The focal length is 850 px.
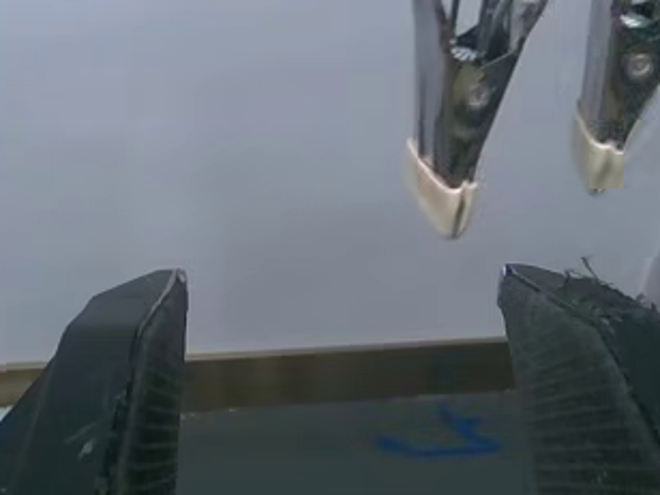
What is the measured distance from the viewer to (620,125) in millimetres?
219

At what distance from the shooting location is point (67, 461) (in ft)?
0.206

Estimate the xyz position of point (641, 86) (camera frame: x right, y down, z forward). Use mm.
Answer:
(77, -40, 210)

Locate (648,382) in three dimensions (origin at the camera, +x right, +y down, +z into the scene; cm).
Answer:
(2.6, 1.1, 7.2)

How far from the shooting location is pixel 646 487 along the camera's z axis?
0.219ft

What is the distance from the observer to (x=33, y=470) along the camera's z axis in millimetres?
63

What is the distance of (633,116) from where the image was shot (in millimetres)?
219

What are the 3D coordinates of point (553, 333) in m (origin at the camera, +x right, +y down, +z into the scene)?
(0.023, 0.009, 0.089)

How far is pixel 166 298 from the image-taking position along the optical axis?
0.286 ft

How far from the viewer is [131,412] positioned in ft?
0.223

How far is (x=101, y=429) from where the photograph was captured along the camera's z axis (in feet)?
0.214

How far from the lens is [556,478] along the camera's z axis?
8.6cm
